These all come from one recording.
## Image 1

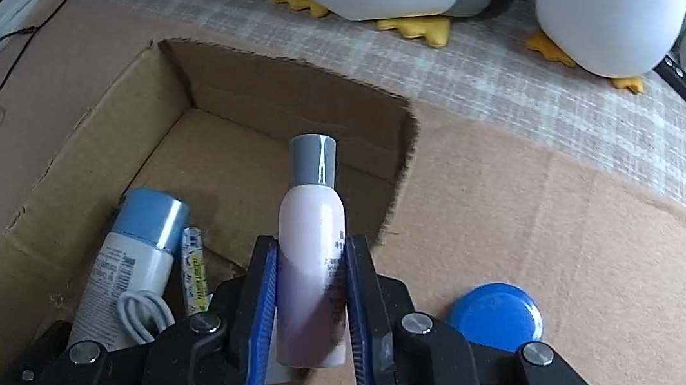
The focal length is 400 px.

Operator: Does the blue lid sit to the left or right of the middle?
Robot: Right.
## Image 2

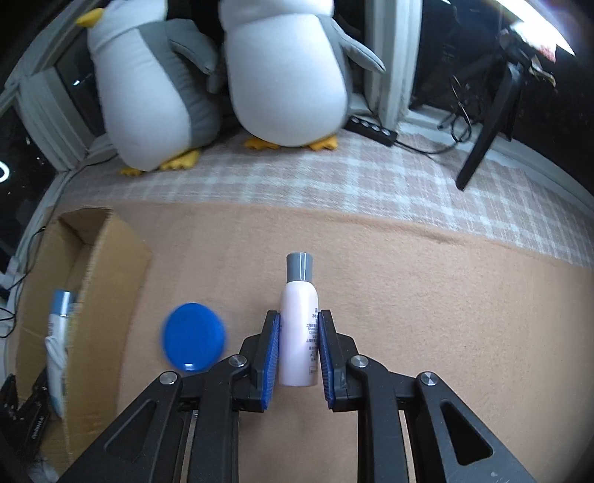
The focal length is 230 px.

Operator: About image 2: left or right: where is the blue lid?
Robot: Left.
